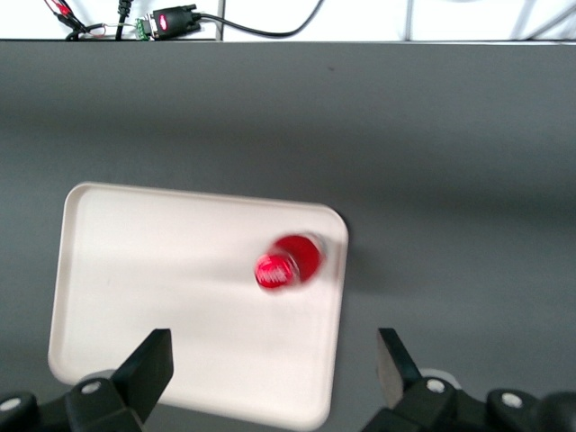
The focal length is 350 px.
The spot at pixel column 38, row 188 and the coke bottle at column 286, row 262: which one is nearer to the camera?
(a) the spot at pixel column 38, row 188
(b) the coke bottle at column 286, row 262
(b)

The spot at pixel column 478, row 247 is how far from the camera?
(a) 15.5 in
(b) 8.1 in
(a)

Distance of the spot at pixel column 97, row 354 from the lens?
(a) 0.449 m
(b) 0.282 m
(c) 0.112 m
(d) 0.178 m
(a)

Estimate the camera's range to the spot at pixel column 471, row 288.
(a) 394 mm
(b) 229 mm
(a)

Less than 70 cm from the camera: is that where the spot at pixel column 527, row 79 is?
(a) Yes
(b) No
(a)

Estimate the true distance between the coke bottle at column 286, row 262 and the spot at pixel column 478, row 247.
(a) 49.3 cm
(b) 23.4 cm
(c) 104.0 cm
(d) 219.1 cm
(b)

